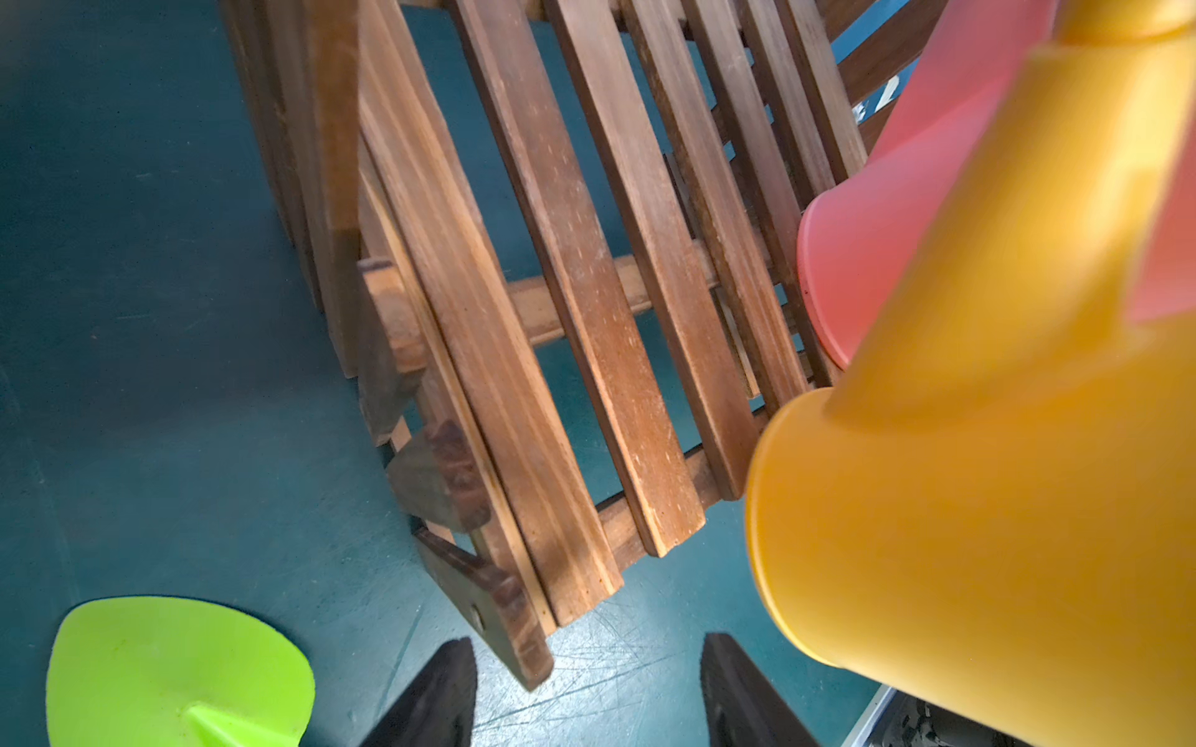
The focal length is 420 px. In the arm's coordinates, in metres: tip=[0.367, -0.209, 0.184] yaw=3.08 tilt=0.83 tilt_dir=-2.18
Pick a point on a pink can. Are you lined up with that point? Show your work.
Pink can: at (861, 272)
Where the gripper would land, going straight down: (554, 610)
Offset right in the image ~ 0.126 m
Offset up in the image ~ 0.113 m
Image right, in the arm's axes = (cos(yaw), sin(yaw)) = (cos(3.08), sin(3.08)) = (-0.998, 0.062)
Image up, in the arm's axes = (-sin(yaw), cos(yaw)) = (-0.062, -0.998)
Move = offset right * image right + offset up * image up = 0.126 * (-0.998, 0.062) + 0.113 * (-0.062, -0.998) = (-0.133, -0.105) m
Target = tip + move = (0.367, -0.209) + (-0.133, -0.105) = (0.234, -0.314) m
Length of the move = sqrt((-0.133)**2 + (-0.105)**2) = 0.169 m
Lined up (within 0.02 m)? 0.169 >= 0.02, so no
